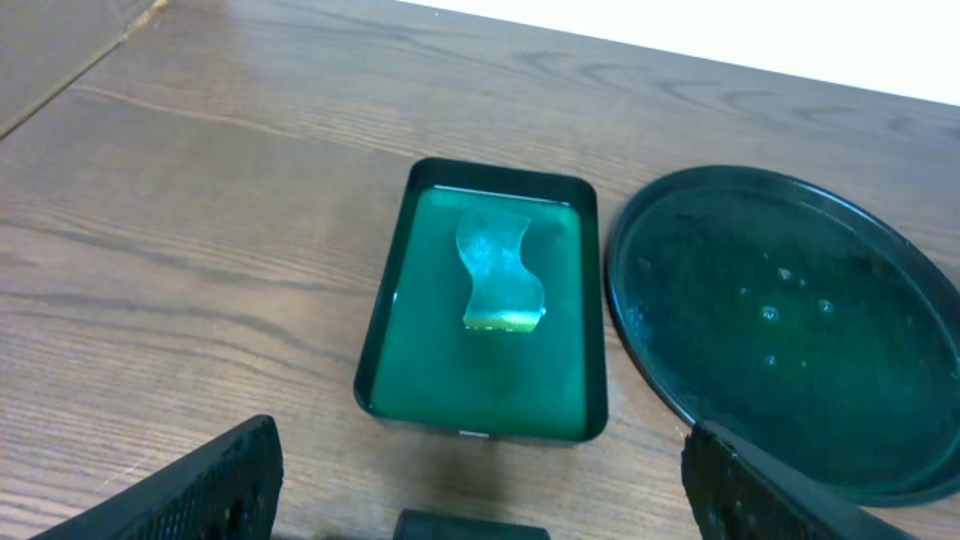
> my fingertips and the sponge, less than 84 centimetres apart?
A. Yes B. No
A.
